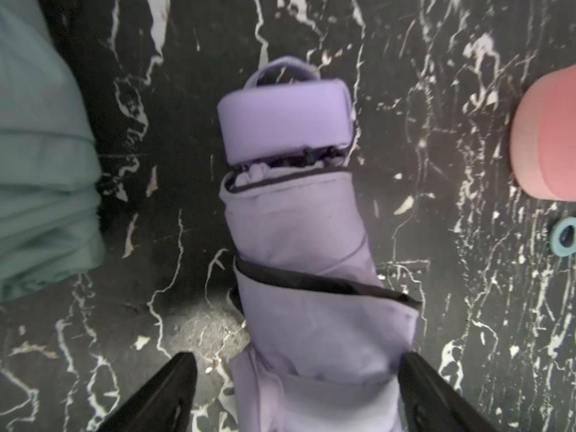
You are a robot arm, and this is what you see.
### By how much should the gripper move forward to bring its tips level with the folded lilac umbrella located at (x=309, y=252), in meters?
0.011 m.

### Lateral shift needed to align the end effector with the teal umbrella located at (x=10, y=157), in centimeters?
Left 6.2 cm.

